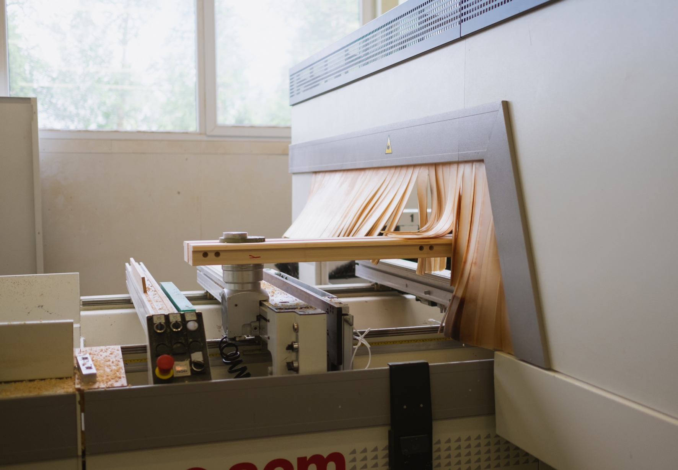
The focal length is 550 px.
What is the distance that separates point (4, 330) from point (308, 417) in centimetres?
62

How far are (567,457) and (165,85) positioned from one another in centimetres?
356

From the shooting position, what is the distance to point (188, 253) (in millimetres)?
1279

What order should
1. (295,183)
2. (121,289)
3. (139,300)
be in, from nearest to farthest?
1. (139,300)
2. (295,183)
3. (121,289)

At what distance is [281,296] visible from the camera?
59.6 inches

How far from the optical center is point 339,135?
7.10 ft

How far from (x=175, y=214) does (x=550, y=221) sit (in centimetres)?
320

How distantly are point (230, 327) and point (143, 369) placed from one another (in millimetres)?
229

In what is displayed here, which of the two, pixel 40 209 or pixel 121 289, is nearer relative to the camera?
pixel 40 209

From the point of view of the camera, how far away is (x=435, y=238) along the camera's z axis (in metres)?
1.45

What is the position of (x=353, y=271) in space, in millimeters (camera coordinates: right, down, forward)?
(95, 240, 3664)

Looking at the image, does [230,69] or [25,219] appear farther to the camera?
[230,69]

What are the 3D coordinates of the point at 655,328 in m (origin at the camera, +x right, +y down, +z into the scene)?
(0.55, 0.16, 0.96)

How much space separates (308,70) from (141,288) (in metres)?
1.39

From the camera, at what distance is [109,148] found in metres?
3.73

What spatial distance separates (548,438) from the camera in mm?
1195

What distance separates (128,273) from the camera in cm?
202

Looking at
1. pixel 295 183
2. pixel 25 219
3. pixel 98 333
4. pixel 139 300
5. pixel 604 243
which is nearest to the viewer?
pixel 604 243

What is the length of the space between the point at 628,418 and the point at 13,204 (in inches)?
128

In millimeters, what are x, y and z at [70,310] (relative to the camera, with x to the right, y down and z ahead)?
(-770, 216, 1579)

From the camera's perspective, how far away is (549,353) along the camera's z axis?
1192 mm

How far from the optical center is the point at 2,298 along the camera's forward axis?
155cm
